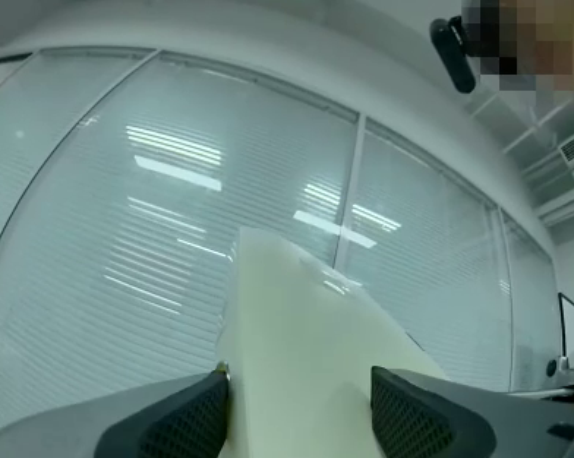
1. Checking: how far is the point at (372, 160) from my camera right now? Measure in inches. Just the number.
38.5
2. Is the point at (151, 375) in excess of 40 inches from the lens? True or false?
false
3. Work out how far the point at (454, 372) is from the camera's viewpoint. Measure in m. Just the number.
0.630
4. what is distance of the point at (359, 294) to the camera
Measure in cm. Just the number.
66.1
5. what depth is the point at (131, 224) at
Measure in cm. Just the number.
57.7
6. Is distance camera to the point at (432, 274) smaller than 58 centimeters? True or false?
false
